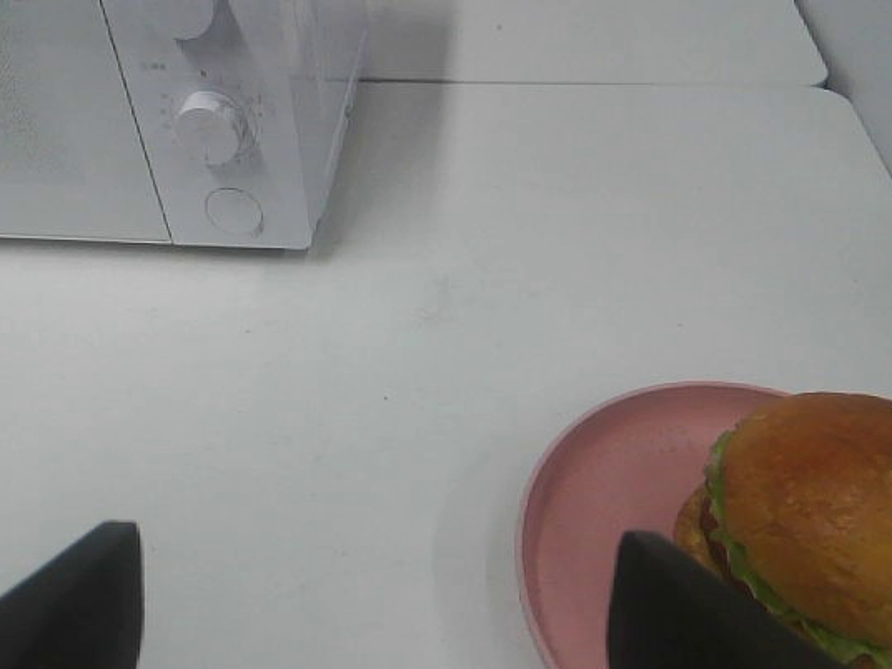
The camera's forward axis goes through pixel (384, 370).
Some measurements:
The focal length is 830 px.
Find x, y, z, in inches, such that the burger is at the fingertip point plus (x, y, z) along the camera axes x forward, y right, z up. Answer: (6.7, 6.0, -0.8)
